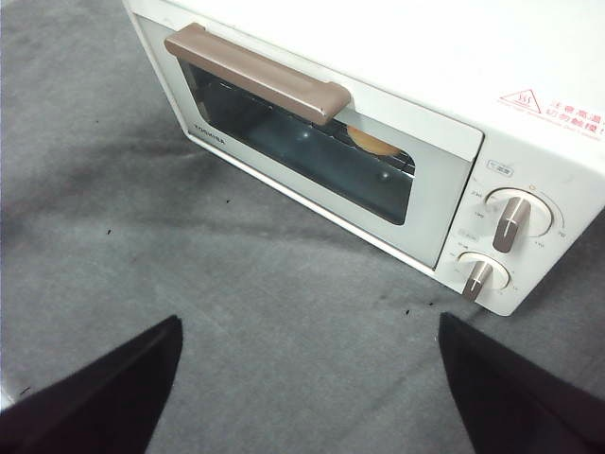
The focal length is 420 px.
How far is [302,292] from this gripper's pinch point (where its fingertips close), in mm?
272

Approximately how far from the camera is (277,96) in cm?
25.9

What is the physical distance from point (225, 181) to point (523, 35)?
1.044 ft

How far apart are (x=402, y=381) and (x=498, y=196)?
17.8cm

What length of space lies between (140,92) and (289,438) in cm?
46.0

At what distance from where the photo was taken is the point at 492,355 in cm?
9.5

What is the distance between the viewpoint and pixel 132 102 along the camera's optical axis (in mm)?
552

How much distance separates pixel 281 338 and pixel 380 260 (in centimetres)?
11.8

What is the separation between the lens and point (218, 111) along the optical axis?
1.404 ft

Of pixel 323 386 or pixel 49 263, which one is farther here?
pixel 49 263

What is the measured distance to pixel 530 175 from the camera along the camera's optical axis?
0.22 m

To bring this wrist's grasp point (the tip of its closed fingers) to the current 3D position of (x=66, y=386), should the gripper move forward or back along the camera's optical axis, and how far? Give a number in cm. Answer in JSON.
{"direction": "back", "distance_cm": 4.0}

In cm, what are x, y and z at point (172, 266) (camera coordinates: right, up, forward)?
(-13.5, -4.0, 41.8)

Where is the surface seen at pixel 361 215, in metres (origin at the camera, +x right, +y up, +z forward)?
(0.044, 0.009, 0.364)

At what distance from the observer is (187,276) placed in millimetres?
410

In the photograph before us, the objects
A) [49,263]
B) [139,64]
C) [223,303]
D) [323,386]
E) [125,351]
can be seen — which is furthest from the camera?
[139,64]

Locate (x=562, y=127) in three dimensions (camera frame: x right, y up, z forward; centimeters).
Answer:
(12.1, 4.7, 20.5)

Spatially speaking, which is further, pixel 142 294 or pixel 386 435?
pixel 142 294

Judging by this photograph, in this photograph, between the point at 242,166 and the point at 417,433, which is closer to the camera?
the point at 417,433

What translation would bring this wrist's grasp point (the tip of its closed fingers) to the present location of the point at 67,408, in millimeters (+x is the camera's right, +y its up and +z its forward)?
(-44, -3, -48)

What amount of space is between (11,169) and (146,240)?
0.21m

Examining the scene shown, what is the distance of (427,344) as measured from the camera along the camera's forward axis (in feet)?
1.18

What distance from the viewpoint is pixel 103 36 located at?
0.64 meters

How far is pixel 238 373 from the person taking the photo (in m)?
0.36

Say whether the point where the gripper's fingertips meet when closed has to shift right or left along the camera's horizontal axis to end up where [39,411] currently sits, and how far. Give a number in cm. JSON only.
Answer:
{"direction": "left", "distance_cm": 4.8}

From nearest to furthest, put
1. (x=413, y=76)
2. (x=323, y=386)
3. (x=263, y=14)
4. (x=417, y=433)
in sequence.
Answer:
1. (x=413, y=76)
2. (x=263, y=14)
3. (x=417, y=433)
4. (x=323, y=386)

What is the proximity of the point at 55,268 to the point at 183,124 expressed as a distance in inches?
7.65
